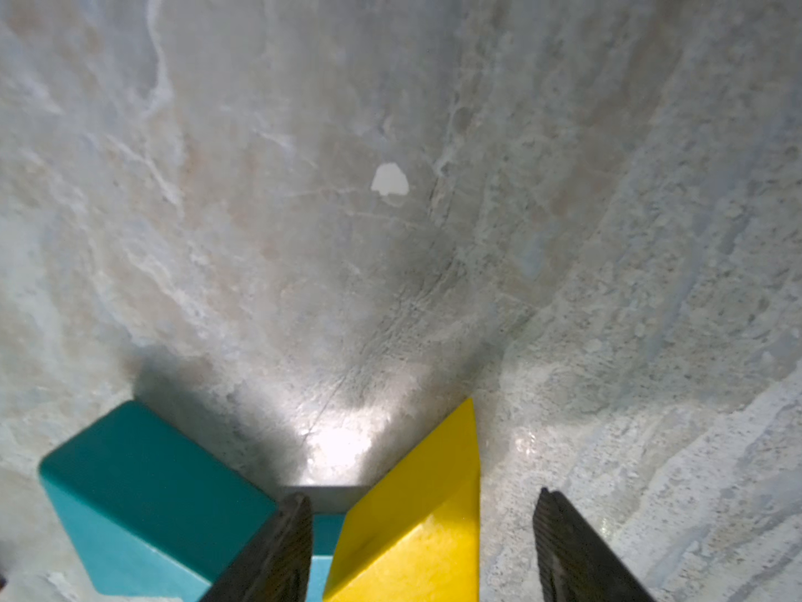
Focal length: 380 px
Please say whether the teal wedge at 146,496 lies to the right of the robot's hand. nope
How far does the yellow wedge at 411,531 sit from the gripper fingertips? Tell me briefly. 0.5 in.
